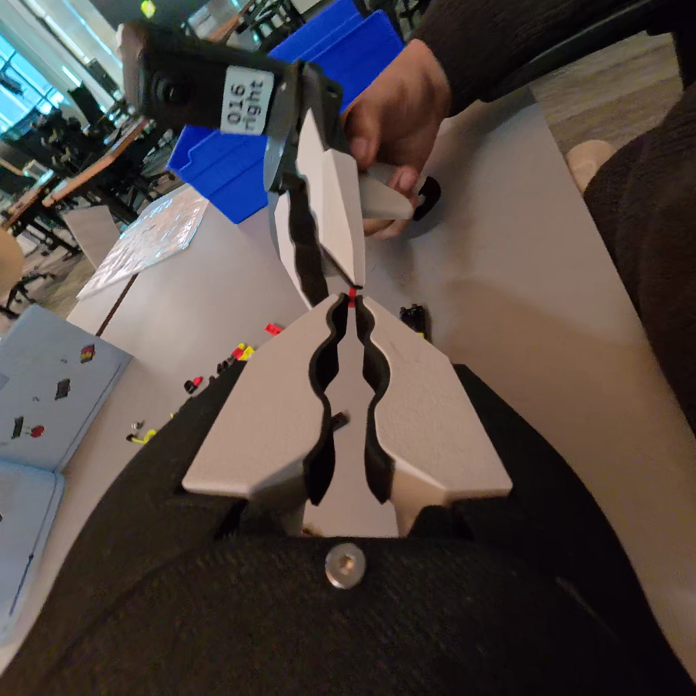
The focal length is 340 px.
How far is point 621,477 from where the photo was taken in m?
0.140

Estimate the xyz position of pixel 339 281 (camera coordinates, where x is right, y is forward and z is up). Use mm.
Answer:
(-8, 287, 58)

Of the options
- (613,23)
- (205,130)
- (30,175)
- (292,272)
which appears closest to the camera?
(292,272)

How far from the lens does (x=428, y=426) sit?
0.078m

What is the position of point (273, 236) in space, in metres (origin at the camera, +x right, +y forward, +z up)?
(-0.051, 0.225, 0.076)

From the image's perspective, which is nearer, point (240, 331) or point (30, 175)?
point (240, 331)

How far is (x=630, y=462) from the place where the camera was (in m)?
0.141

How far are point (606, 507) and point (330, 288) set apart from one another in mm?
220

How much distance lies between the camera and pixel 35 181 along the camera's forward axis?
11.859 ft

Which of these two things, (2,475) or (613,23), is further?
(2,475)

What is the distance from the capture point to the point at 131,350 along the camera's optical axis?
1.365ft

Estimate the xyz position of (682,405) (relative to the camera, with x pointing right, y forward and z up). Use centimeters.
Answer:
(13.2, 13.5, -2.2)

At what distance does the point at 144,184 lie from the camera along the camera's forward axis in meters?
2.861

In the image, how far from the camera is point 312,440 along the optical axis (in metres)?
0.075

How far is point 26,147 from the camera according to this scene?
7.074 feet

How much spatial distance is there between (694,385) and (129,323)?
1.782 ft

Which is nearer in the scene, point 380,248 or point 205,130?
point 380,248

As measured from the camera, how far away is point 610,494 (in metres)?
0.139

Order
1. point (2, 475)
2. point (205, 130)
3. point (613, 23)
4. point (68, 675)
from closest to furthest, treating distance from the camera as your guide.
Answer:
point (68, 675)
point (613, 23)
point (2, 475)
point (205, 130)

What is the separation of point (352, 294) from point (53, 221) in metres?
5.435

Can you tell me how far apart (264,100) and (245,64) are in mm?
23

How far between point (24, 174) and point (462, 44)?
496.9cm
